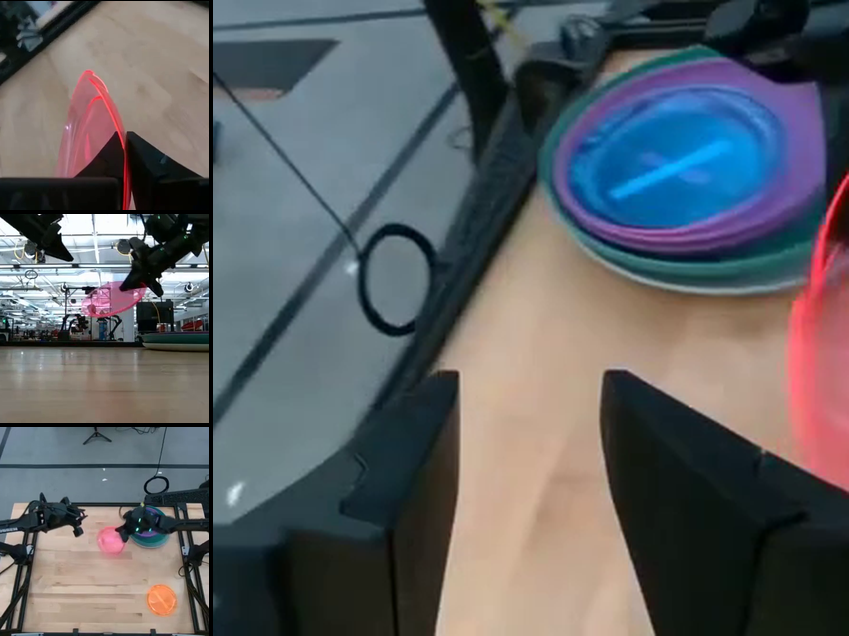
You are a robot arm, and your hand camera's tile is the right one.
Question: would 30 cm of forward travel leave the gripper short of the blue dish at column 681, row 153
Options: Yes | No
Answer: Yes

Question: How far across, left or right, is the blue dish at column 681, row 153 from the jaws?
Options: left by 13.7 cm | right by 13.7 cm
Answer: right by 13.7 cm

